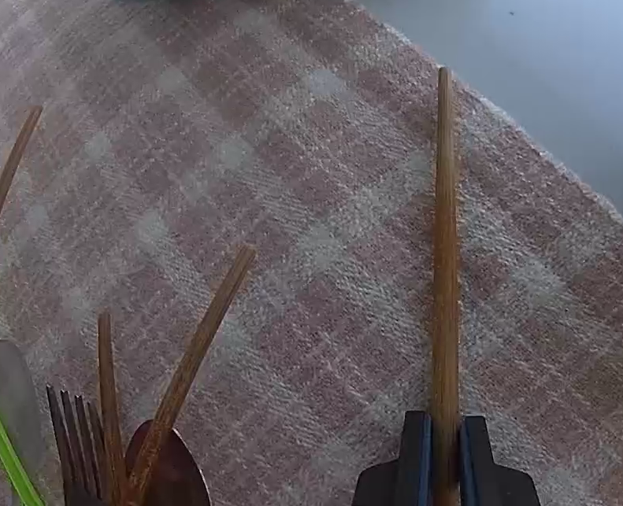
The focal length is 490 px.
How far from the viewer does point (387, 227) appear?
5.10 inches

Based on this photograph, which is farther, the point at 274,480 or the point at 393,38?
the point at 393,38

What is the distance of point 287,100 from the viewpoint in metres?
0.15

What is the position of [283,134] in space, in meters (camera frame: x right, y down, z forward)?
(-0.009, -0.036, 0.146)

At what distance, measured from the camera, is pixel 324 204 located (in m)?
0.14

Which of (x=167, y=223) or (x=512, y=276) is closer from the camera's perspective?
(x=512, y=276)

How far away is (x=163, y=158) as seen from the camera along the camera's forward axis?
154mm

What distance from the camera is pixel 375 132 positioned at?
13.9 cm

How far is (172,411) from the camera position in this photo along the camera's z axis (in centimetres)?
12.9

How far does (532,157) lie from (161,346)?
121mm

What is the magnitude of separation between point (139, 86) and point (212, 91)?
3.4 cm

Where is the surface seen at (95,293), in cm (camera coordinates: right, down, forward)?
(-7.1, 1.1, 14.6)

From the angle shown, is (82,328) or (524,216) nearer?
(524,216)

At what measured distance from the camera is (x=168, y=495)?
12.2 centimetres

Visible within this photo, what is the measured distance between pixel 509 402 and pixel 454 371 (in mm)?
17

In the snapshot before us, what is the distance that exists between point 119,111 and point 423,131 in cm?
11.1

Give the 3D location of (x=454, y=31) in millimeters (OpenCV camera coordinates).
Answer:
(45, -77, 150)

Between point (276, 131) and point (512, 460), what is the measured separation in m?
0.12

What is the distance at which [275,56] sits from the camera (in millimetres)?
157

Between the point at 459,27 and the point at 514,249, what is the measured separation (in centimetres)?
8.4

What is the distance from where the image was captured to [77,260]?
152mm
